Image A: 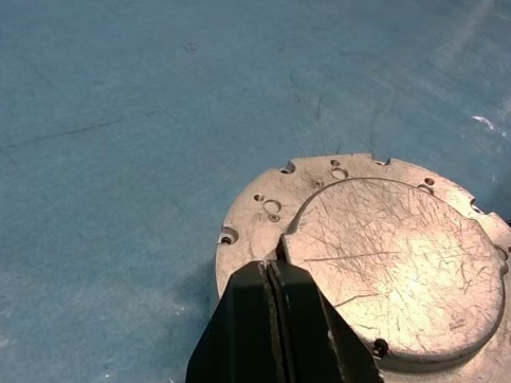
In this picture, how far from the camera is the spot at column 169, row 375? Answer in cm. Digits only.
11.7

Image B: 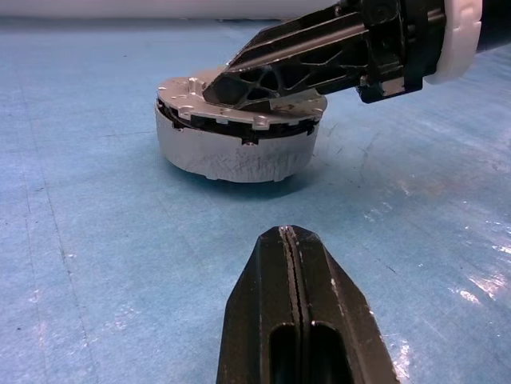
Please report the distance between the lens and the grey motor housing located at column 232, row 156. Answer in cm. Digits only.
15.1

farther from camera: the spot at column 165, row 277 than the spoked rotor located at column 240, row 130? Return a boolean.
False

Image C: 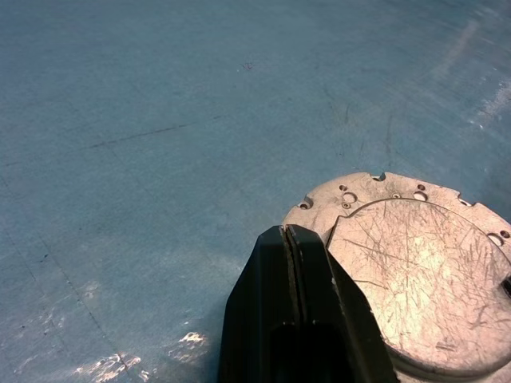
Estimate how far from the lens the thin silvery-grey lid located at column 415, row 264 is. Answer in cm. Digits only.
9.6

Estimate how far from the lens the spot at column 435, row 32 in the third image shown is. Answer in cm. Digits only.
33.6

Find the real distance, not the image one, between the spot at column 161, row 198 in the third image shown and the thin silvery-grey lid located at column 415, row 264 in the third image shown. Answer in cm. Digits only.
10.5

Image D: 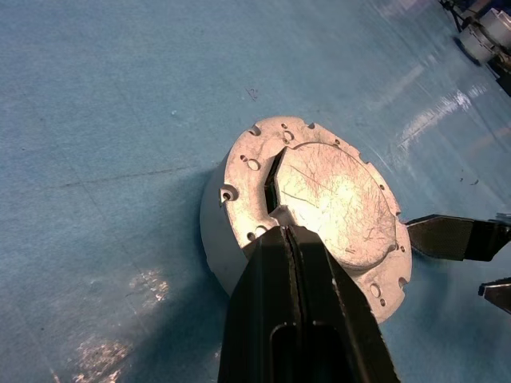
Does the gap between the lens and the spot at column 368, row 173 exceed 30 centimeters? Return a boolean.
False

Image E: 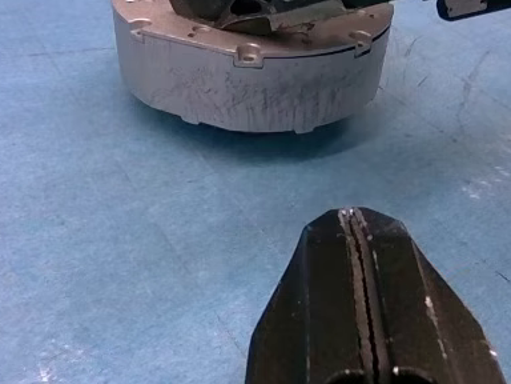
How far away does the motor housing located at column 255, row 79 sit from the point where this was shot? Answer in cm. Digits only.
14.7

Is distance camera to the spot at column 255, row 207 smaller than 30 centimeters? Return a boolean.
True

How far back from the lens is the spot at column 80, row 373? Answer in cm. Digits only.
10.9

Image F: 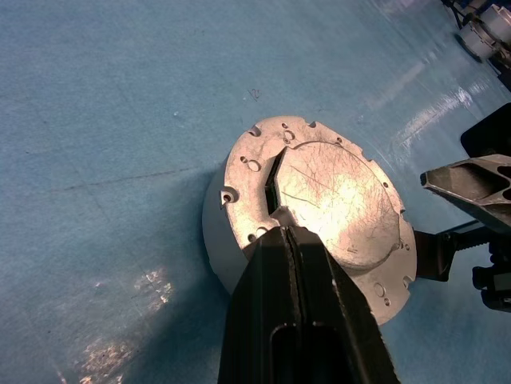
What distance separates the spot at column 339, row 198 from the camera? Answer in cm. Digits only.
12.3

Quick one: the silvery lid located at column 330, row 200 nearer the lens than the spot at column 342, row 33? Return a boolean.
True

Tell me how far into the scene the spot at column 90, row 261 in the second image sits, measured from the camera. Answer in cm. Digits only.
12.1

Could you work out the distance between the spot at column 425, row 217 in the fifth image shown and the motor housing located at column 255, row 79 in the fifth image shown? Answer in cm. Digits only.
6.2

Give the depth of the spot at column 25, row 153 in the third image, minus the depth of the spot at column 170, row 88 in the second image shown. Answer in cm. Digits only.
-2.4

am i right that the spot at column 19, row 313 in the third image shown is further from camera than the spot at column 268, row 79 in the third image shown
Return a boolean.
False

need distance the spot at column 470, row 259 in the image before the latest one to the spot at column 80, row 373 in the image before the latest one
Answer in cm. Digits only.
9.5

